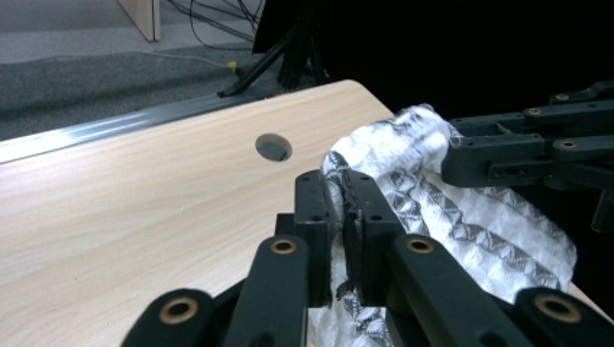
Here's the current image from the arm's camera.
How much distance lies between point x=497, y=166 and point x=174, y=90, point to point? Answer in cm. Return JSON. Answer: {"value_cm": 136.0}
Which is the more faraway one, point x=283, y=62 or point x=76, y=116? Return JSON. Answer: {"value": "point x=283, y=62"}
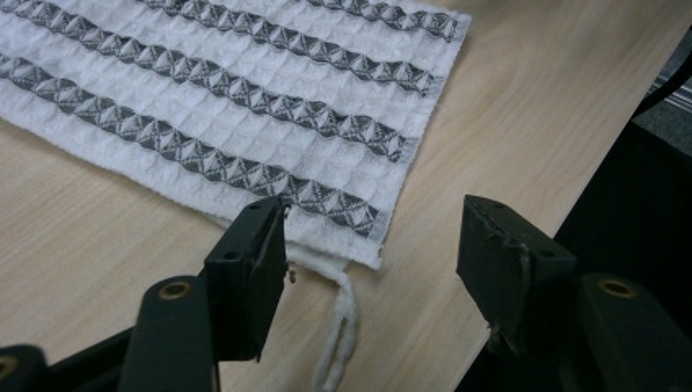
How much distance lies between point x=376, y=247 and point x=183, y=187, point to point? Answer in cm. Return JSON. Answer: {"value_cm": 7.6}
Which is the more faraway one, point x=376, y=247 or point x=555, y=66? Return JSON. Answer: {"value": "point x=555, y=66"}
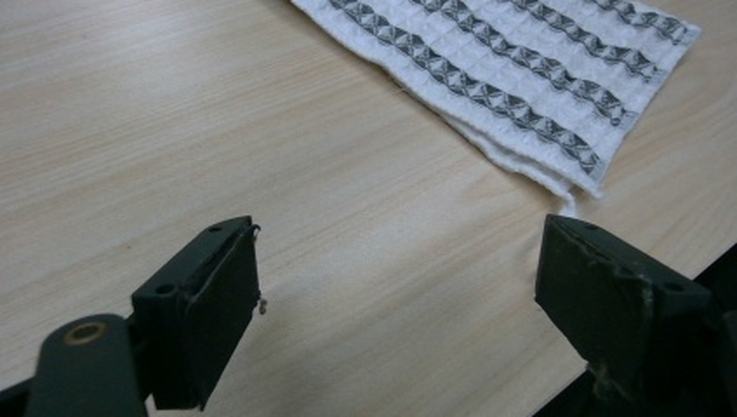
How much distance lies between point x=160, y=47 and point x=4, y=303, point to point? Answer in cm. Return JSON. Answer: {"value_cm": 11.0}
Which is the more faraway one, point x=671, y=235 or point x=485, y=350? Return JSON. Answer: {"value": "point x=671, y=235"}
